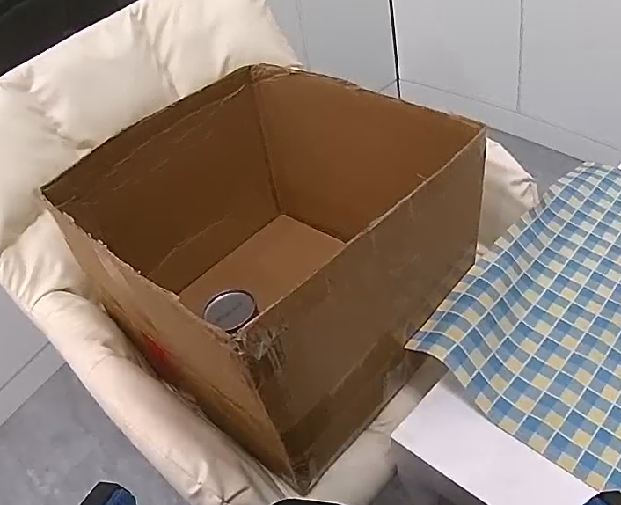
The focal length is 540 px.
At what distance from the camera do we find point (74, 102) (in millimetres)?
628

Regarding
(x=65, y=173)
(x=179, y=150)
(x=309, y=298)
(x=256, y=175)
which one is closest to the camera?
(x=309, y=298)

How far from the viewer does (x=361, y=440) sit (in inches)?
19.32

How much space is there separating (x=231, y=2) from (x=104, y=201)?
36.5cm

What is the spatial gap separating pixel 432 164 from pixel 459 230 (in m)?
0.07

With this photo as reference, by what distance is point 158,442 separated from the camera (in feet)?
1.28

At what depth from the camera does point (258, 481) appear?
16.30 inches

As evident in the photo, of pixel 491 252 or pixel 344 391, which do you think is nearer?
pixel 344 391

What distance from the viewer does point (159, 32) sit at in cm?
68.1

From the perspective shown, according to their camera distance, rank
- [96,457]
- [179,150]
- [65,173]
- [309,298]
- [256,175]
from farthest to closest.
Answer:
[96,457] > [256,175] > [179,150] > [65,173] > [309,298]

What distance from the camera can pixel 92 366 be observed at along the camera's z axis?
17.92 inches

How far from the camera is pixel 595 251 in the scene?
552 mm

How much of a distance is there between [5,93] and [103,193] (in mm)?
219

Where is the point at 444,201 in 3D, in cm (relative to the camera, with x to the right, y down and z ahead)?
(10.4, -4.2, 41.9)

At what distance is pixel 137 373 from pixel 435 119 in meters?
0.34

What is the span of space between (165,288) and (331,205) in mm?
220

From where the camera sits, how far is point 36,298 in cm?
55.5

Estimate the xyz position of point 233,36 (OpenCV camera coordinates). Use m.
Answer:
(-0.109, -0.302, 0.713)

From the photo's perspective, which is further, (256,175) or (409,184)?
(256,175)

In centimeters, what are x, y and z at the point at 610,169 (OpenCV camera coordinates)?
(39.7, -12.6, 65.3)

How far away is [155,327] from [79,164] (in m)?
0.19

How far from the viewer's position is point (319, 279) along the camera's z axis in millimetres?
335

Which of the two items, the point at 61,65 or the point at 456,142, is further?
the point at 61,65
